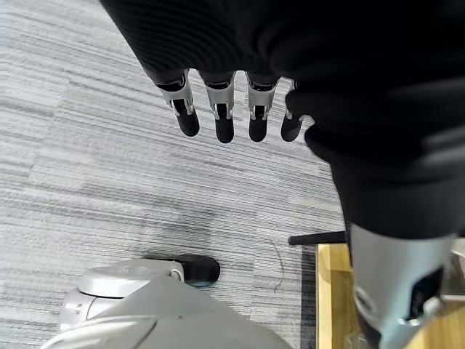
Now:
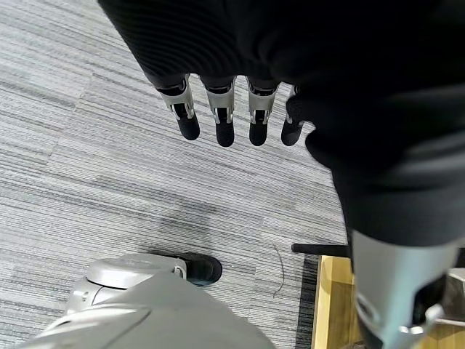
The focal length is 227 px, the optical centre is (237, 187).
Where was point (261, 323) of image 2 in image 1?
[264, 319]
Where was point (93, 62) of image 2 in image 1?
[69, 70]
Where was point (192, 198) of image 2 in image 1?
[184, 199]
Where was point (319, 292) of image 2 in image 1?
[319, 283]
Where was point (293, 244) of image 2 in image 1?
[290, 237]
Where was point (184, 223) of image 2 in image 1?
[177, 225]
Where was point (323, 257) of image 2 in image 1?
[320, 247]
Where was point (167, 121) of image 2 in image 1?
[151, 124]
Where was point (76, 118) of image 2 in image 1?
[56, 127]
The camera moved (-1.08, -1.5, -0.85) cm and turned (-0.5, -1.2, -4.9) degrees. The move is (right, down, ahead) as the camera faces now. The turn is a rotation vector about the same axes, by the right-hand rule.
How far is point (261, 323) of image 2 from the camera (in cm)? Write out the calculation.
Same point in image 1: (264, 319)
Lens distortion: small
Corrected for the turn = (264, 319) rotated by (0.5, 1.2, 4.9) degrees = (257, 319)
Parallax in x = 257 − 261 = -4 px, too small to triangulate
Estimated depth ≈ 61.9 cm
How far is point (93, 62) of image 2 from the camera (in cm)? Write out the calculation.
Same point in image 1: (69, 70)
Lens distortion: small
Corrected for the turn = (69, 70) rotated by (0.5, 1.2, 4.9) degrees = (86, 56)
Parallax in x = 86 − 93 = -7 px, too small to triangulate
Estimated depth ≈ 63.1 cm
